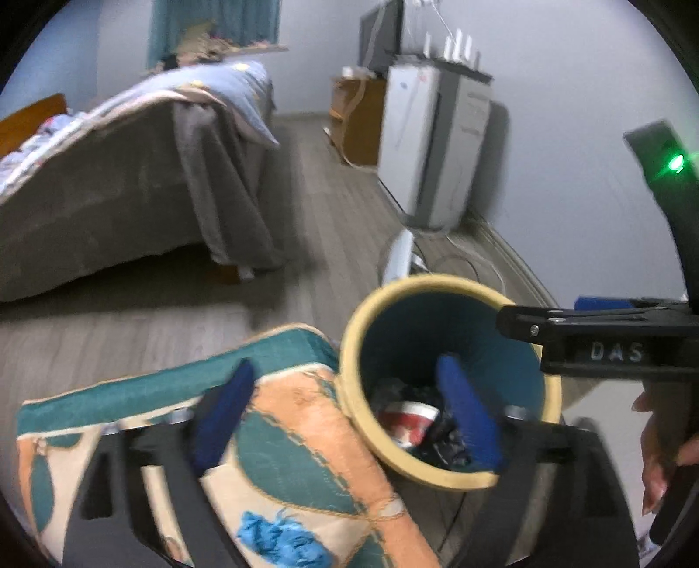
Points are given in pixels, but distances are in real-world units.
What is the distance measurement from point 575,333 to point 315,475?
8.35 inches

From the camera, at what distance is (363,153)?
1.308m

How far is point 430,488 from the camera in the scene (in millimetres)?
351

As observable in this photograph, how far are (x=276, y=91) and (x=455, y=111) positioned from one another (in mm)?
2428

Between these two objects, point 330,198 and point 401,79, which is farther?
point 330,198

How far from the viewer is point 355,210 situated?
3.203 ft

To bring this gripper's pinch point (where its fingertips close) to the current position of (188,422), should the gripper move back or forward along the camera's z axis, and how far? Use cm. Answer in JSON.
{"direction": "back", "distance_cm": 6.6}

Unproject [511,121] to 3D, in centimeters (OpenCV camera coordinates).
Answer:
(51.5, -53.2, 61.9)

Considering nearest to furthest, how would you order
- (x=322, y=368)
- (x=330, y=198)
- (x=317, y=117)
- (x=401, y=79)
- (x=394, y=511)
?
1. (x=394, y=511)
2. (x=322, y=368)
3. (x=401, y=79)
4. (x=330, y=198)
5. (x=317, y=117)

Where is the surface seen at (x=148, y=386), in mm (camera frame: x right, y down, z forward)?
(-215, 104, 214)

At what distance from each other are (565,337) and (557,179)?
734 millimetres

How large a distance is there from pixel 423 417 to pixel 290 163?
4.547 feet

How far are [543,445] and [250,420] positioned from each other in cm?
23.1

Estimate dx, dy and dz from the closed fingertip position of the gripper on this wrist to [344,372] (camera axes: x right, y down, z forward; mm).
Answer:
(-4, 39, 102)

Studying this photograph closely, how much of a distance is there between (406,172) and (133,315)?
3.108 ft

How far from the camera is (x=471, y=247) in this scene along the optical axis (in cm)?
86.4

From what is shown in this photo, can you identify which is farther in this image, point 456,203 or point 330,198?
point 330,198

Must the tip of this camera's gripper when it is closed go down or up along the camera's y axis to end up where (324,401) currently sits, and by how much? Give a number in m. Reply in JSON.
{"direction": "down", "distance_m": 0.071}

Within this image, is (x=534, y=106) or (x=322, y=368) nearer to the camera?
(x=322, y=368)

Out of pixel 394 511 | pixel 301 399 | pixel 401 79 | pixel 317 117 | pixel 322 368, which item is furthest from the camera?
pixel 317 117

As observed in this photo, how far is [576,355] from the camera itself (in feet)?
0.229

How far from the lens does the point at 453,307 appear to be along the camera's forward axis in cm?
34.7

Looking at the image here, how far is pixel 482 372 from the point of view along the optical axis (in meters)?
0.367

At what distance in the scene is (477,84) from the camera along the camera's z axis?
0.570 meters

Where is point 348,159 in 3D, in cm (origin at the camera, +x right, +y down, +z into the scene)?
(-0.6, -68.9, 132.3)

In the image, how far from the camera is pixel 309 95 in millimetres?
2295

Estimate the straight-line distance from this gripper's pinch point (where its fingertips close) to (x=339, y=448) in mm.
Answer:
128
